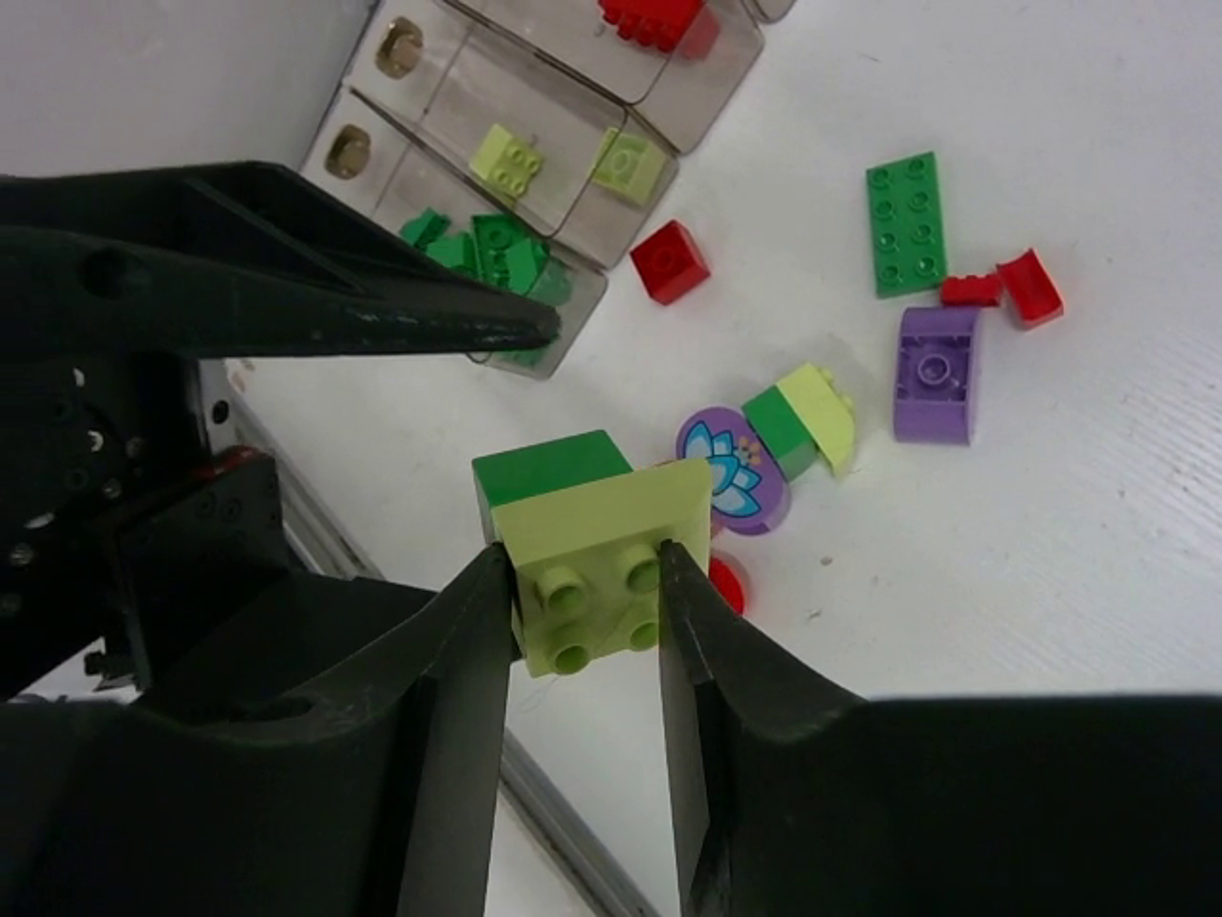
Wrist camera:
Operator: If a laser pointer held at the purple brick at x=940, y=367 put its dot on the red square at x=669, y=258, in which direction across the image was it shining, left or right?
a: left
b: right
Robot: a
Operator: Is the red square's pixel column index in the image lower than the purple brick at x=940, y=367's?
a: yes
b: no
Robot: a
